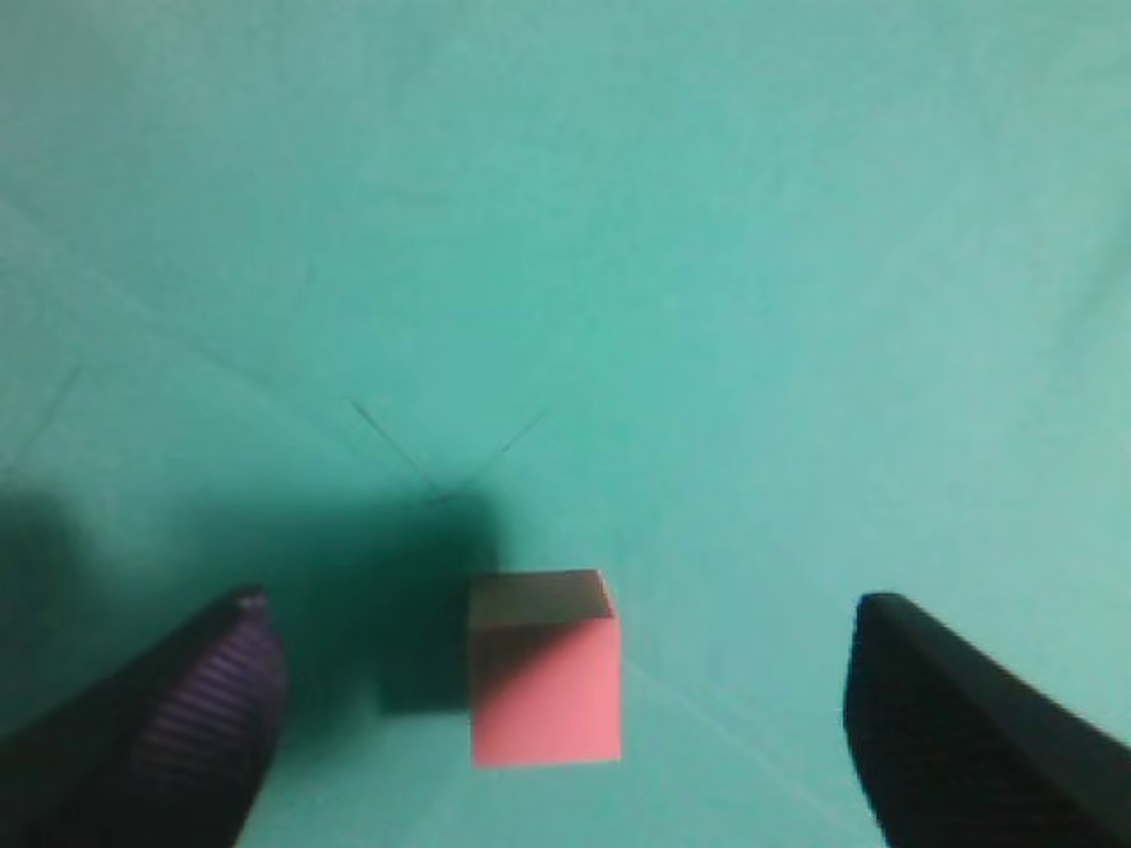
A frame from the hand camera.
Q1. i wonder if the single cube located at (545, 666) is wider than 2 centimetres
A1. Yes

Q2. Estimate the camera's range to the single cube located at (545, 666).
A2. 17.4 centimetres

